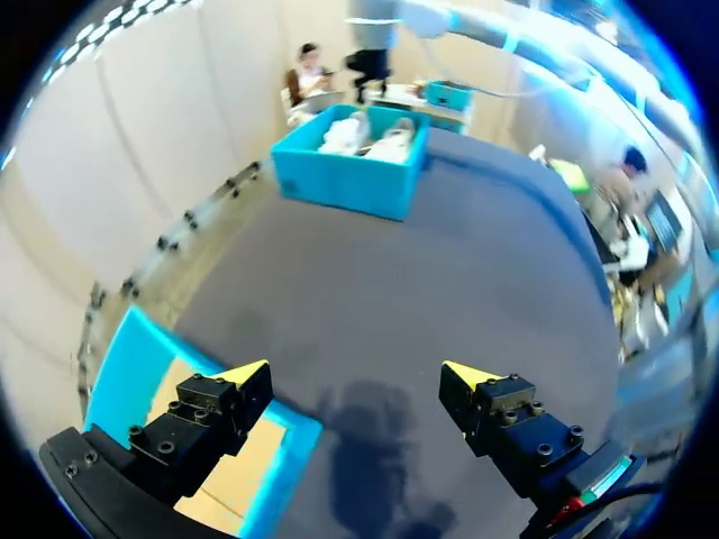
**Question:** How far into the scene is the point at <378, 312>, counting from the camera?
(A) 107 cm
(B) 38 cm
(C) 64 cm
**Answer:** (B)

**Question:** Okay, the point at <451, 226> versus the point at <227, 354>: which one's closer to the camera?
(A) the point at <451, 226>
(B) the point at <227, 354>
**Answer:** (B)

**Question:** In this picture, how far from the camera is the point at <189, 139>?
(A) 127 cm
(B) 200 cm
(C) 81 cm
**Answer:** (A)

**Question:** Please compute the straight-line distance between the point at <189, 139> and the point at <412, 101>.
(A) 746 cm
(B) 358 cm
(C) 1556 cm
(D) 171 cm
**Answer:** (D)

